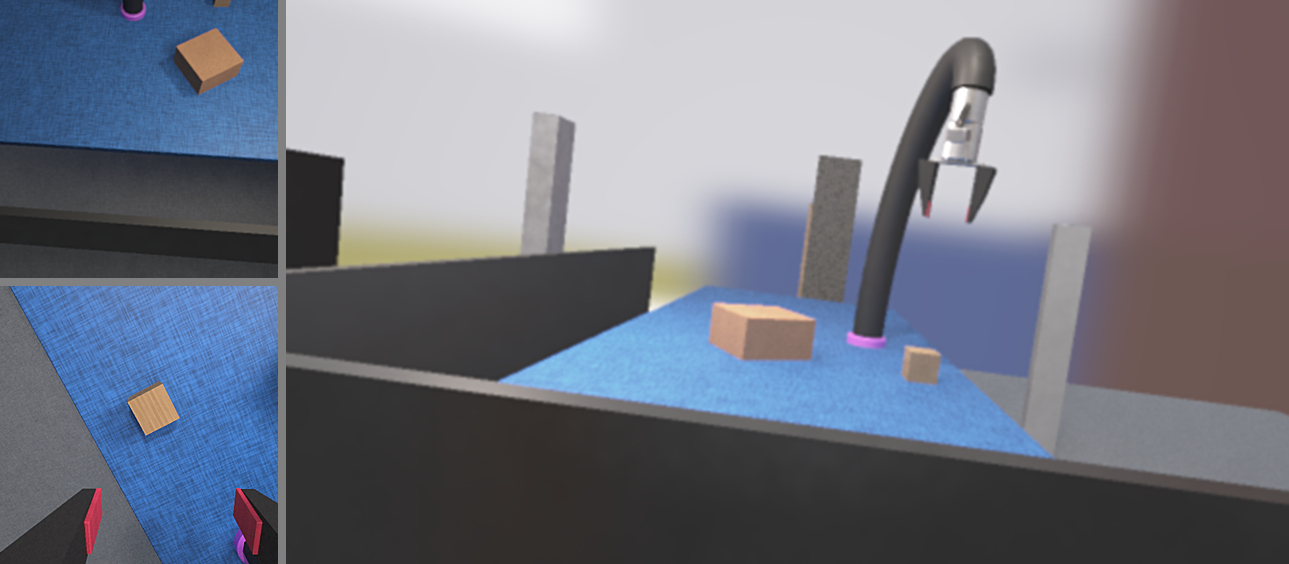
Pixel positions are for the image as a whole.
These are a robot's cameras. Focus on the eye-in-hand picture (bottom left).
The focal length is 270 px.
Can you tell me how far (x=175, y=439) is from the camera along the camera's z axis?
43.2 centimetres

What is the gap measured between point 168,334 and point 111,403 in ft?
0.444

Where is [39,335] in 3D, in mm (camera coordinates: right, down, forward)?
(-145, -131, 394)

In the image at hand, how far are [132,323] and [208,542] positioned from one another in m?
0.398

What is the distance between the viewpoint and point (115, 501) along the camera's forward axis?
1.365m

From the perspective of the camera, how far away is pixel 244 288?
38.0 cm

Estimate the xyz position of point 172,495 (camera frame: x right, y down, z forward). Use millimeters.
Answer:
(58, 123, 456)

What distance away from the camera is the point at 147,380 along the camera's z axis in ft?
1.345

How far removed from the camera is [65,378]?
0.409 m

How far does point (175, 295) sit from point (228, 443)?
9.57 inches

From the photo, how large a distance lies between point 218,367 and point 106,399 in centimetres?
17.9

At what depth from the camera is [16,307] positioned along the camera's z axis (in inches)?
45.21

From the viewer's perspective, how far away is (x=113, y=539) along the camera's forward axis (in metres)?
1.419

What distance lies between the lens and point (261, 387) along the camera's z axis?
41.3cm

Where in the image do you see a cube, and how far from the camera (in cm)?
[153,407], 36.5 cm
